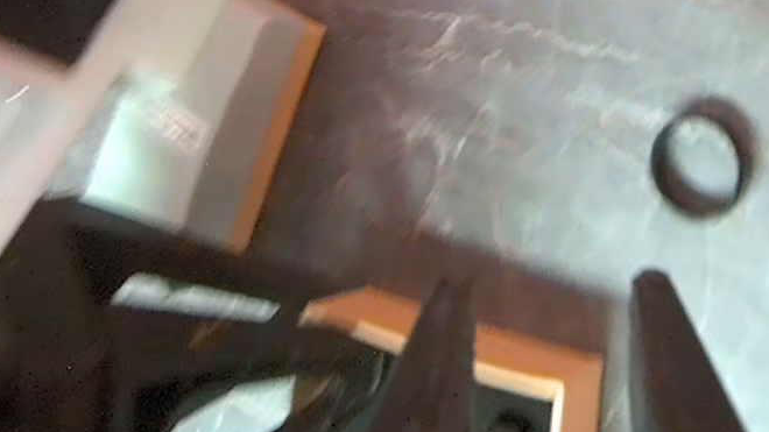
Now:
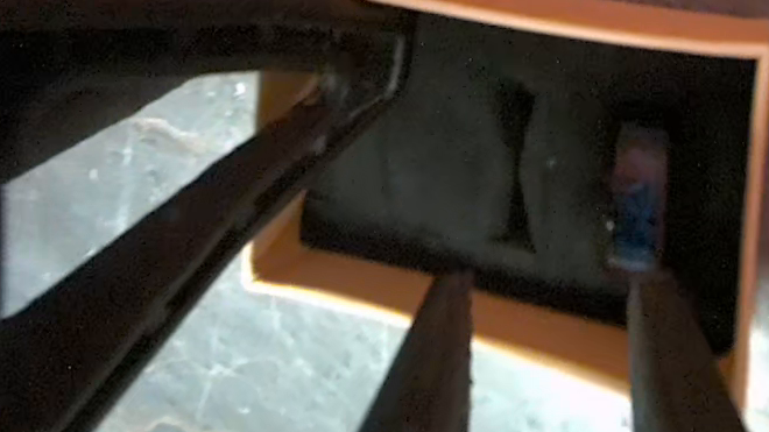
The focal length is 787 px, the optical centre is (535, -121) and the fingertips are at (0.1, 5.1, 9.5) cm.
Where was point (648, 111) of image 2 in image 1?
[516, 417]
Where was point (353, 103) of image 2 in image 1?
[348, 399]
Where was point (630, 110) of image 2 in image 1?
[506, 415]
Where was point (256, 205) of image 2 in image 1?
out of view
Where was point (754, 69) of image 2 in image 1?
[552, 407]
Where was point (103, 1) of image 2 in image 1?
[210, 352]
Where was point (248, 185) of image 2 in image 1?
out of view
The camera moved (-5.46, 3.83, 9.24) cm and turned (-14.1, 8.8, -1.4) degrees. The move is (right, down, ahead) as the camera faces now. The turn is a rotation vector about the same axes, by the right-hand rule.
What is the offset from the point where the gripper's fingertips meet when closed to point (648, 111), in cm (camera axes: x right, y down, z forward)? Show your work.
Same point in image 1: (516, 417)
Lens distortion: small
Without the rotation = (516, 417) rotated by (14.1, -8.8, 1.4) degrees = (393, 173)
Shift in x = 393 - 648 = -255 px
Pixels from centre = 393 - 535 = -142 px
Depth = (focal length * move right - pixels from centre * move ahead) / shift = (787 * (-5.46) - (-142) * 9.24) / (-255) = (-4297.02 - (-1312.08)) / (-255) = -2984.94 / (-255) = 11.7 cm
Right of the camera ~ 1.7 cm
Down from the camera ~ 3.2 cm
From the fingertips = (right, down, depth) - fingertips = (1.7, 3.2, 11.7) - (0.1, 5.1, 9.5) = (1.6, -1.9, 2.2) cm
If I closed now, would that point be between the fingertips? no
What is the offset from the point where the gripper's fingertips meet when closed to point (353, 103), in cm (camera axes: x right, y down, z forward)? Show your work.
Same point in image 1: (348, 399)
Lens distortion: small
Without the rotation = (348, 399) rotated by (14.1, -8.8, 1.4) degrees = (235, 167)
Shift in x = 235 - 353 = -118 px
Pixels from centre = 235 - 535 = -300 px
Depth = (focal length * move right - pixels from centre * move ahead) / shift = (787 * (-5.46) - (-300) * 9.24) / (-118) = (-4297.02 - (-2772)) / (-118) = -1525.02 / (-118) = 12.9 cm
Right of the camera ~ -3.0 cm
Down from the camera ~ 3.4 cm
From the fingertips = (right, down, depth) - fingertips = (-3.0, 3.4, 12.9) - (0.1, 5.1, 9.5) = (-3.1, -1.7, 3.4) cm
If I closed now, would that point be between the fingertips? no
